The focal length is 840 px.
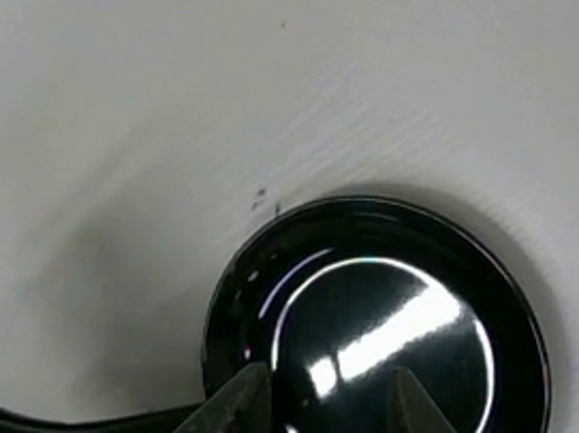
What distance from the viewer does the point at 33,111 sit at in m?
0.418

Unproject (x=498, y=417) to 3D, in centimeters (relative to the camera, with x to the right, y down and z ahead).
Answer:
(8.0, 7.7, 31.2)

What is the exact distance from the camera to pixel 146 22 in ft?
1.262

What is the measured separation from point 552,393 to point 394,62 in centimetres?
14.5

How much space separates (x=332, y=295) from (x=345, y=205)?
0.128 feet

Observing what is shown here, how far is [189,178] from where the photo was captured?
0.382 metres

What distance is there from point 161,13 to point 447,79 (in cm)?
13.4

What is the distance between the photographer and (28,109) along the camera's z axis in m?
0.419

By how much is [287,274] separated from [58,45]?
0.160 m

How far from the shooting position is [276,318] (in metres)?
0.352

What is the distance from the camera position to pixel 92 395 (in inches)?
16.45

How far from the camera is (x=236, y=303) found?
35.5cm

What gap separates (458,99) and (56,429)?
0.660ft

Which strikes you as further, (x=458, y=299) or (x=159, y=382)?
(x=159, y=382)

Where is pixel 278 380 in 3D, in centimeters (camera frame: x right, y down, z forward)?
(-0.4, 7.0, 35.6)

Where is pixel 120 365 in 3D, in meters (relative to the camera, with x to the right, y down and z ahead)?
(-0.081, 0.073, 0.408)

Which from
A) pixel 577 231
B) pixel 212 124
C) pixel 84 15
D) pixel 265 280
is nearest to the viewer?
pixel 577 231

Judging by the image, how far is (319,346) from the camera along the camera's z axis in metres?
0.348

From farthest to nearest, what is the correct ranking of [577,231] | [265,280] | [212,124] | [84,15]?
1. [84,15]
2. [212,124]
3. [265,280]
4. [577,231]

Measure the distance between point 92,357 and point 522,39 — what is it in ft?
0.819

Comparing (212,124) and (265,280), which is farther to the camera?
(212,124)

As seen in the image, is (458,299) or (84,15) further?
(84,15)

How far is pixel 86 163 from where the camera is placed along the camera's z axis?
1.334ft
